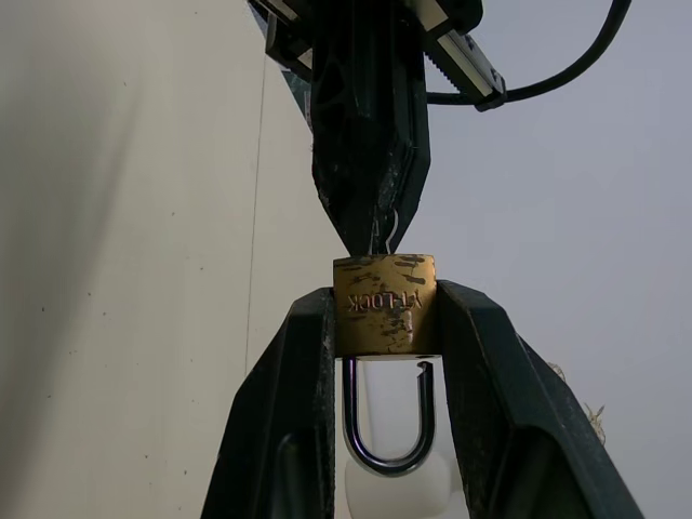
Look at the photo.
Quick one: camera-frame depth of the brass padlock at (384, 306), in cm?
9.1
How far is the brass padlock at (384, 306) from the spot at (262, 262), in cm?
33.0
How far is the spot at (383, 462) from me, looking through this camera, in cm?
11.0
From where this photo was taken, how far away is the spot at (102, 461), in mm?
199
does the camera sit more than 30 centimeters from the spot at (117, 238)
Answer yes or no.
No.
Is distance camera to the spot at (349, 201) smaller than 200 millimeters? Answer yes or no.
Yes.
